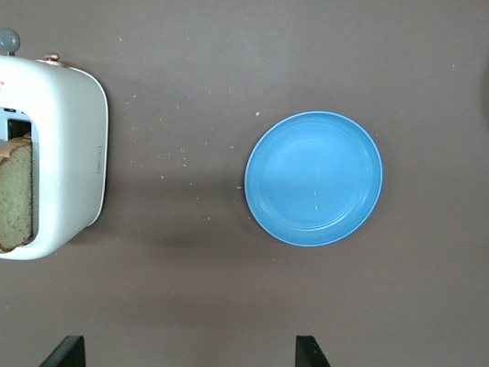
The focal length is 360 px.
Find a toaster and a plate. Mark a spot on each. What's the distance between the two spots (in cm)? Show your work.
Toaster: at (7, 94), depth ~ 35.7 cm
Plate: at (314, 169), depth ~ 52.9 cm
Gap in the image plane ~ 36.3 cm
Depth gap = 52.9 - 35.7 = 17.2 cm
Distance = sqrt(gap in the image plane**2 + depth gap**2) = sqrt(36.3**2 + 17.2**2) = 40.2 cm
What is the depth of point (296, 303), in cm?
59.4
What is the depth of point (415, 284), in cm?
58.0
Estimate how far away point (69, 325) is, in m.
0.614
